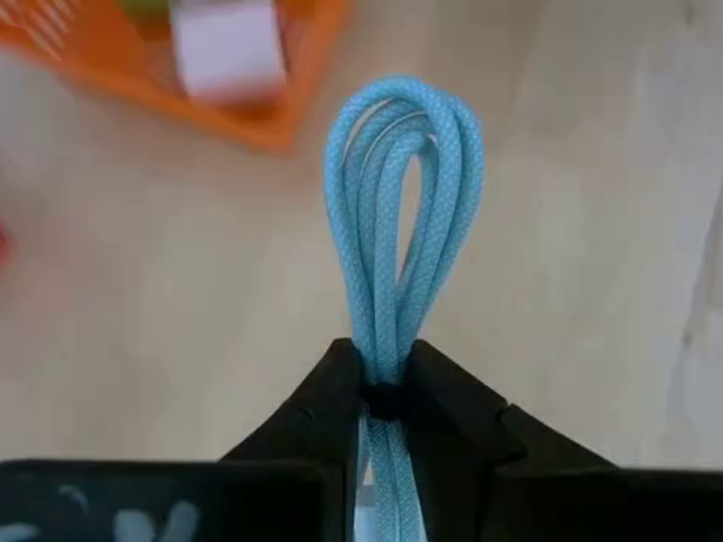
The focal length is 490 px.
Give the 3D distance separating the pale cube located at (228, 44) and point (601, 247).
1: 7.1 cm
2: 18.1 cm
3: 4.5 cm
4: 11.4 cm
2
What's the camera depth reading for the pale cube located at (228, 44)?
1: 30.1 cm
2: 19.6 cm
2
Tell me how far it is between point (469, 80) and point (326, 285).
1: 11.4 cm
2: 7.7 cm
1
What's the distance from my viewpoint to point (469, 80)?
1: 12.4 cm
2: 22.8 cm
2
Tell me the distance from the viewpoint to point (521, 139).
1: 22.5 cm
2: 71.2 cm
3: 40.0 cm
1
which is deeper point (389, 118) or point (601, 247)
1: point (389, 118)
2: point (601, 247)
2
